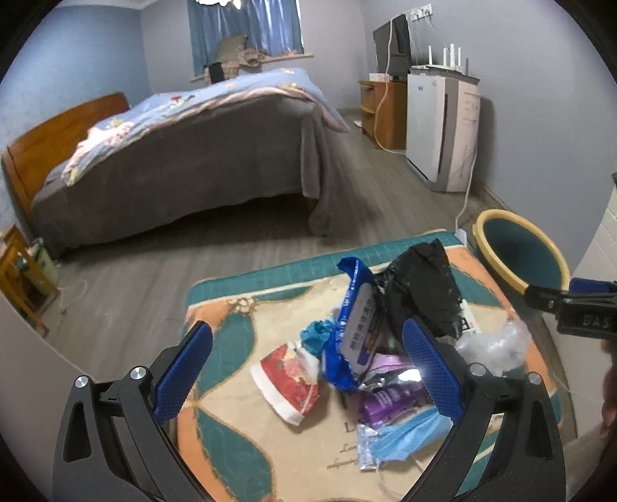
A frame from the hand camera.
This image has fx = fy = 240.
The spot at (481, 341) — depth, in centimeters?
That's 20.9 cm.
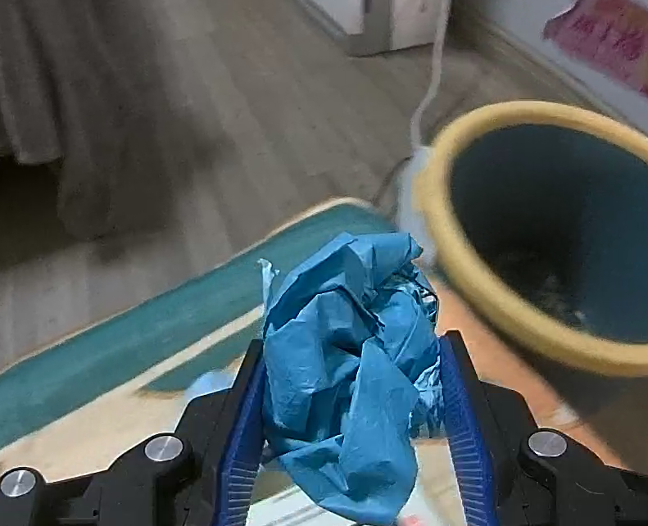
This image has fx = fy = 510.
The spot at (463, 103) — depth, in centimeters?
That's 85.8 cm.
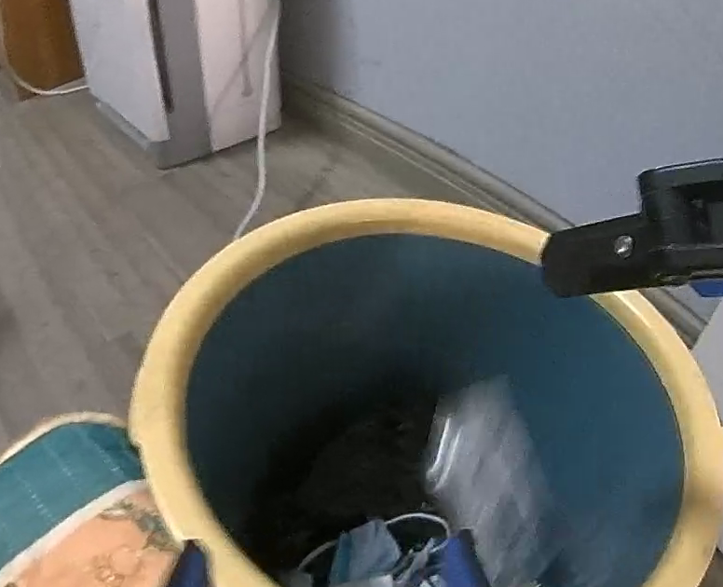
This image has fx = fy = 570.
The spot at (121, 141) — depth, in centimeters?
That's 96.6 cm.
